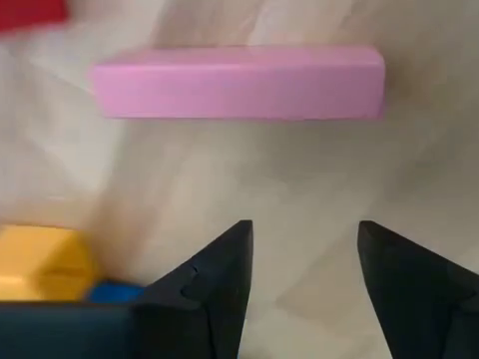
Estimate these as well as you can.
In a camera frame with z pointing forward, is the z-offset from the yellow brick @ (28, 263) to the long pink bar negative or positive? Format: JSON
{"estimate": "negative"}
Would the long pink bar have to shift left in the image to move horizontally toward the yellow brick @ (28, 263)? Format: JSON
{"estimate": "yes"}
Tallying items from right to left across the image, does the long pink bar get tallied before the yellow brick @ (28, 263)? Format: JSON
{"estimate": "yes"}
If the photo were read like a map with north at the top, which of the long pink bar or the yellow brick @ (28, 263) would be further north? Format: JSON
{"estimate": "the long pink bar"}
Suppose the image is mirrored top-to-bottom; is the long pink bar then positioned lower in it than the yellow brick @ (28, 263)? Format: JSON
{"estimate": "yes"}
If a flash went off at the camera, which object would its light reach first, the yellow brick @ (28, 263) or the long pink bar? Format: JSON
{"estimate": "the long pink bar"}
